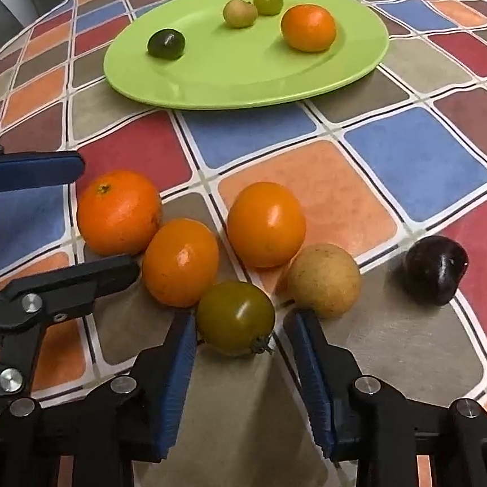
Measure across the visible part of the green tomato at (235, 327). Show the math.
Physical span ≈ 2.7 cm
Opposite edges: (235, 280), (235, 357)
Span in pixels = 357 - 280 = 77 px
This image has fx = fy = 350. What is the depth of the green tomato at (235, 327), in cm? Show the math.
Distance from the camera = focal length · physical span / span in pixels = 350 · 2.7 / 77 = 12.3 cm
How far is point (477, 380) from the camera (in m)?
0.109
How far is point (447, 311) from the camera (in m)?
0.127
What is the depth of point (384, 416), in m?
0.062
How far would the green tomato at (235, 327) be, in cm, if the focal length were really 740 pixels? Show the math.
Distance from the camera = focal length · physical span / span in pixels = 740 · 2.7 / 77 = 25.9 cm
